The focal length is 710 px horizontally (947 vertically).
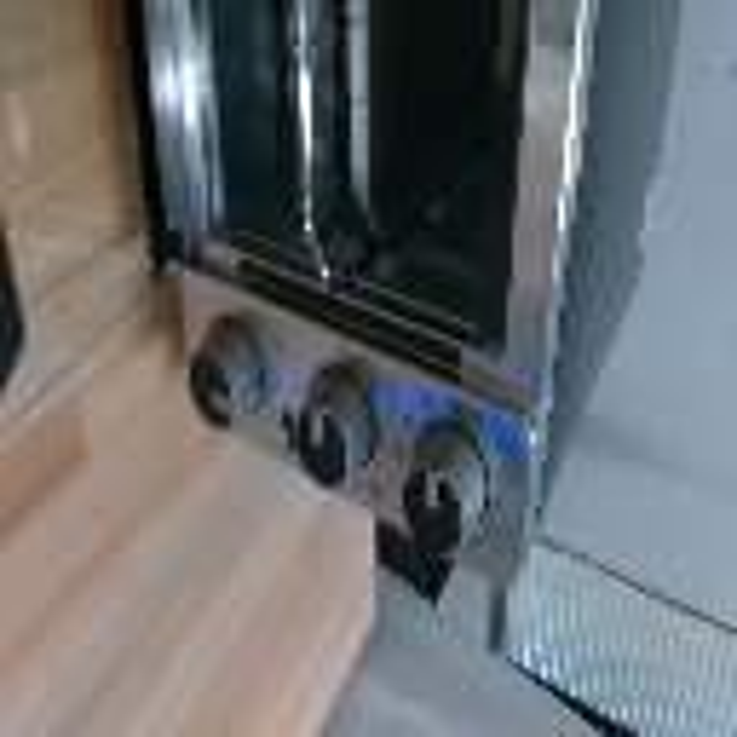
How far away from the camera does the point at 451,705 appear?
0.79 metres

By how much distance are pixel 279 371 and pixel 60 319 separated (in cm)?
10.2

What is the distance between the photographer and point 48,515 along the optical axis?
0.35m

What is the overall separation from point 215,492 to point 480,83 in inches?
10.52

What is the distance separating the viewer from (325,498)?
0.62 meters

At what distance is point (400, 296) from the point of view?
0.33m

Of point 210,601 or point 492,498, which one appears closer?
point 492,498

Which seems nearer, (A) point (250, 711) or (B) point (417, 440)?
(B) point (417, 440)

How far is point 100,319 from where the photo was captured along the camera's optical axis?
0.35 m

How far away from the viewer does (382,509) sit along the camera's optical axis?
340 mm

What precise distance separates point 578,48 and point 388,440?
147mm

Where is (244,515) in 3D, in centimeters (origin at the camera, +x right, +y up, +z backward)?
(-8.9, -7.9, -50.7)

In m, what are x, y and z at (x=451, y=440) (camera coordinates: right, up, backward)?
(0.035, -0.024, -0.302)

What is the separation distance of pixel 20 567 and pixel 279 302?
15.6 cm

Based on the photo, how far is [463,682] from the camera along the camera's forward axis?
2.633 feet

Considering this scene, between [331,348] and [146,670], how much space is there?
0.22 meters

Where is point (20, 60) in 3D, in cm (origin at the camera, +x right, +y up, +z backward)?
(-13.9, 9.1, -28.5)

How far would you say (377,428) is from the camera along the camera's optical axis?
1.067 feet

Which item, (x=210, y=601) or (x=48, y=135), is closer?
(x=48, y=135)

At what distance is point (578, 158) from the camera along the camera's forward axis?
268mm

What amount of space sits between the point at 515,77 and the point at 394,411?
242 mm
